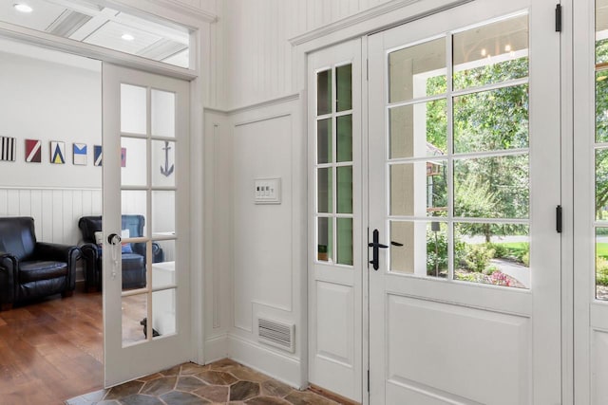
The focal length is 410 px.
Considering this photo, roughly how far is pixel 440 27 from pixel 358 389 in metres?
2.14

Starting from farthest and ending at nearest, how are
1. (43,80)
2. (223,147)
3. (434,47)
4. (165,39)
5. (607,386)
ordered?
(43,80) > (165,39) > (223,147) > (434,47) > (607,386)

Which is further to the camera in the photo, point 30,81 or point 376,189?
point 30,81

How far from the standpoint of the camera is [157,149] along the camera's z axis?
3033 mm

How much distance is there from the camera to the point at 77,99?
20.2 ft

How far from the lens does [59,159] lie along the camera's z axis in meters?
5.96

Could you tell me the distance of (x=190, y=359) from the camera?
10.5 ft

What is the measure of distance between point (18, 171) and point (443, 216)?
19.2 feet

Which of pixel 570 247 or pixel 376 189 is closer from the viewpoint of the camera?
pixel 570 247

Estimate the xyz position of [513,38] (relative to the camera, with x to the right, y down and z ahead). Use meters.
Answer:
(0.99, -0.78, 1.93)

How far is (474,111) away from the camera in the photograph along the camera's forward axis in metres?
2.06

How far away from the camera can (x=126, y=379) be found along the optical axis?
2.85m

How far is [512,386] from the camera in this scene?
1.91m

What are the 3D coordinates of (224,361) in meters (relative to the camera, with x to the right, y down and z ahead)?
(-0.63, 1.26, 3.22)

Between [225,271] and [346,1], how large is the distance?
7.10ft

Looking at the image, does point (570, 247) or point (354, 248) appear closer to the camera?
point (570, 247)

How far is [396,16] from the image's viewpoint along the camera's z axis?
2.28 metres

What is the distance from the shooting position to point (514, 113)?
193 centimetres

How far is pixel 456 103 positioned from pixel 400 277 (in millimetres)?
995

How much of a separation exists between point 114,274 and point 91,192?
4051mm

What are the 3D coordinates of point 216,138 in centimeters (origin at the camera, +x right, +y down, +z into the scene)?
(-70, -51, 324)

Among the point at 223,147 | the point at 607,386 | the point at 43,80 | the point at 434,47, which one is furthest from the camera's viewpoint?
the point at 43,80

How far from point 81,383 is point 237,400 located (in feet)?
3.72
